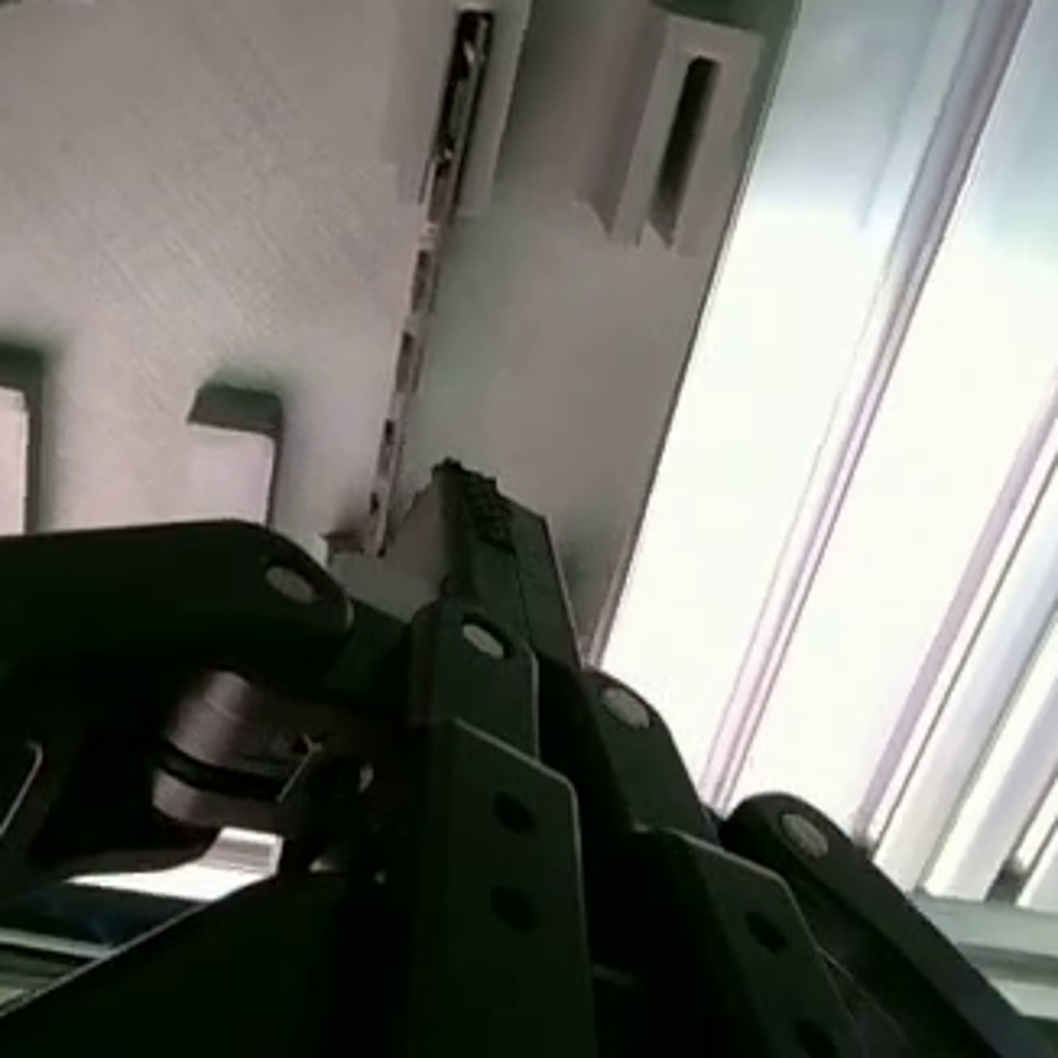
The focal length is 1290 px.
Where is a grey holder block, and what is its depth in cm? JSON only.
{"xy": [679, 134], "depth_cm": 20.5}
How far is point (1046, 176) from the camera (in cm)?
22.8
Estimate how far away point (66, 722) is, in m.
0.102
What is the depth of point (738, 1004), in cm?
8.7
